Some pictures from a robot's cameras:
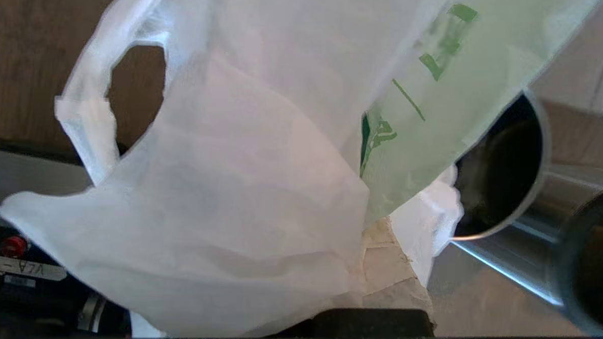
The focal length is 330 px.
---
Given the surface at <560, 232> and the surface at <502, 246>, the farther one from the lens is the surface at <502, 246>.
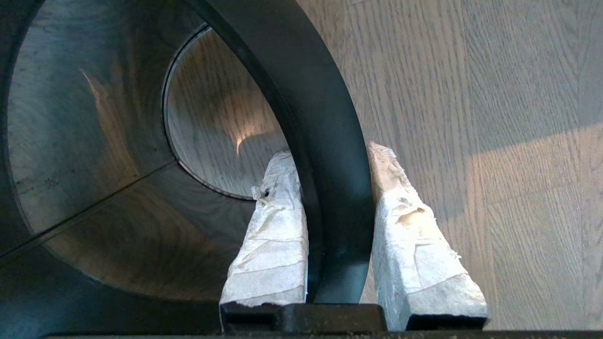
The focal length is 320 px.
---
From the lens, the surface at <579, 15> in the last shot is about 0.373 m away.
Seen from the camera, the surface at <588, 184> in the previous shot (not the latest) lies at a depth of 0.415 m.
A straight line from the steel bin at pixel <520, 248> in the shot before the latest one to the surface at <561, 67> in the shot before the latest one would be 0.432 m long.
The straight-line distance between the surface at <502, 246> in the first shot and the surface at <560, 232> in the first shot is 0.100 m.
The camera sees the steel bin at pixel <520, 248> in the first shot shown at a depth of 0.453 m.
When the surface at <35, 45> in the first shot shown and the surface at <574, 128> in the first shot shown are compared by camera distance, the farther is the surface at <574, 128> in the first shot shown.
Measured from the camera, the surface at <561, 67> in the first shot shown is 0.657 m away.
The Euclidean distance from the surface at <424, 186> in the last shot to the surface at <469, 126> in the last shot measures 0.101 m.
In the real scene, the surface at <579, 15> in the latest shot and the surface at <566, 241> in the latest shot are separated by 0.316 m, point to point.
